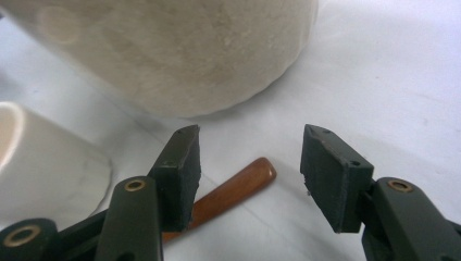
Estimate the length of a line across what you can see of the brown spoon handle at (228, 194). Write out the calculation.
Actual size ≈ 1.3 cm
Edges: (222, 185), (235, 205)
Apparent size = sqrt((235 - 222)^2 + (205 - 185)^2) = 24 px
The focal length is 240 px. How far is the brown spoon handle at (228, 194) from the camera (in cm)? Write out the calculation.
Depth = focal length * actual size / apparent size = 240 * 1.3 / 24 = 13.0 cm
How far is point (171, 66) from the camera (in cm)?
10.5
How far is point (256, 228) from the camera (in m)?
0.13
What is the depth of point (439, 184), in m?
0.11
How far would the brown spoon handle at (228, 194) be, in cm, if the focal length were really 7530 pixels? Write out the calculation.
Depth = focal length * actual size / apparent size = 7530 * 1.3 / 24 = 407.9 cm
